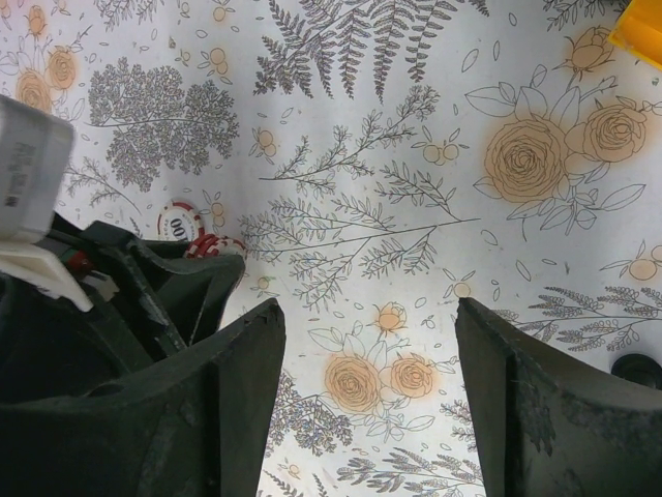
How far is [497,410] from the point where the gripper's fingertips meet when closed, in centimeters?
5.9

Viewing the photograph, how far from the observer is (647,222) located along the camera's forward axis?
198 mm

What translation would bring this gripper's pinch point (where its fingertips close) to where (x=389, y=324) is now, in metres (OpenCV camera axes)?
(0.023, 0.026, 0.121)

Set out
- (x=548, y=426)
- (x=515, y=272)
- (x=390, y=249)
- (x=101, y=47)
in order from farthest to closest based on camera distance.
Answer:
(x=101, y=47), (x=390, y=249), (x=515, y=272), (x=548, y=426)

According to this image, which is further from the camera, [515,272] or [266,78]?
[266,78]

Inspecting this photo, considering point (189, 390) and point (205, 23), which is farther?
point (205, 23)

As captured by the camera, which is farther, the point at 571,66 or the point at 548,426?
the point at 571,66

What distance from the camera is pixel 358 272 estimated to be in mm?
271

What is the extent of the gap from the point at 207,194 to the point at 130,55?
4.25 inches

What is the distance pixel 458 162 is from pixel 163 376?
19.0cm

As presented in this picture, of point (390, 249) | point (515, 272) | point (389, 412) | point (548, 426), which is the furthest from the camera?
point (389, 412)

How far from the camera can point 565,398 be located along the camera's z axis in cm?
6.5

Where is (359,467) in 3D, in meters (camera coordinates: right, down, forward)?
(0.020, 0.148, 0.300)

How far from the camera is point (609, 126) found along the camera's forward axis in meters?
0.20

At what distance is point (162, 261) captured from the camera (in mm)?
207

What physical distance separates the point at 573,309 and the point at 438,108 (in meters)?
0.13

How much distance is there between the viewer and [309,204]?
27.7 centimetres

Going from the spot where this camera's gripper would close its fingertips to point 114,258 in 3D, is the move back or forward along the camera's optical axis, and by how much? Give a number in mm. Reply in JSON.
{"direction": "forward", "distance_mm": 32}

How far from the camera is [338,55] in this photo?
0.25m

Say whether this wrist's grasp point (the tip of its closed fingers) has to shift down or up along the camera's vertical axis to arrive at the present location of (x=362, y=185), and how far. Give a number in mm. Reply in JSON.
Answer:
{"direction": "up", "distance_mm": 56}

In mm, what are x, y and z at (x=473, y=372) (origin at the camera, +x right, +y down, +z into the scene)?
(39, 34, 120)

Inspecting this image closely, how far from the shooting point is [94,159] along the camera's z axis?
0.35m

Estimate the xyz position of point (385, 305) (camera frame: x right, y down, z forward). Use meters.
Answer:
(0.033, 0.035, 0.268)

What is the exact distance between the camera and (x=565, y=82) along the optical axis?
0.20 m

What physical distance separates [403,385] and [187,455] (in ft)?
0.71

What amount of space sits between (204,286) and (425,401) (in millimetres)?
147

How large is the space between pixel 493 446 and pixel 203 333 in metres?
0.19
